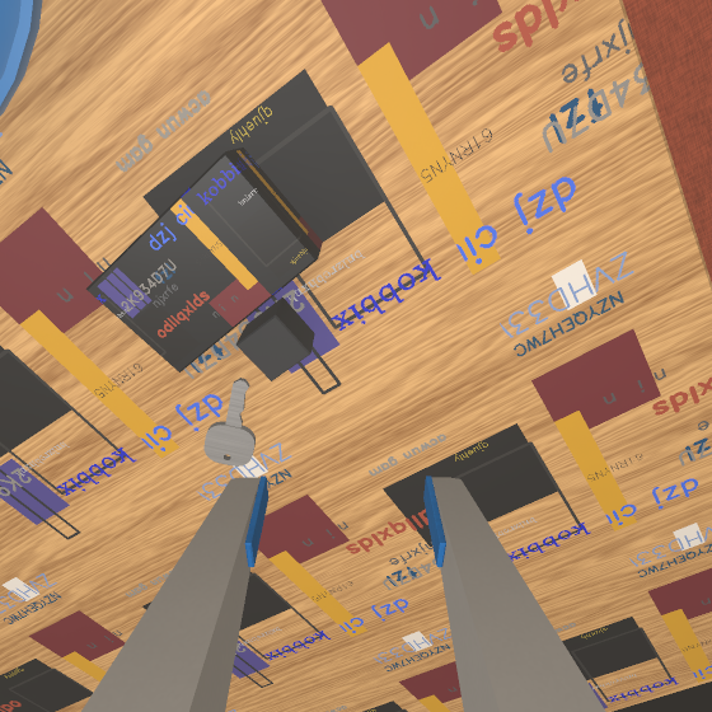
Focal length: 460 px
- Is 5 cm more than the distance from the fingertips to the box located at <209, 261>?
= no
- Along the approach vector, what's the offset from the TCP to the cube located at <276, 340>, in cm? Digits only.
= 9.7
- Determine whether the key is positioned to the right of the gripper in the frame.
= no
- relative position of point <284, 139> wrt fingertips in gripper coords
Answer in cm. Digits only. Use signs: + is right and down and forward.
= -2.4, -6.6, +12.2
- Gripper aimed at point <276, 154>, within 3.8 cm?
= no
- Distance the end effector must still advance to come level with the key, in cm? Digits only.
= 11.6
- Is point <629, 382> less than 10 cm away from the gripper tips or not?
= no
- The gripper must shift which way to line up with the cube located at <276, 340>, left or right?
= left
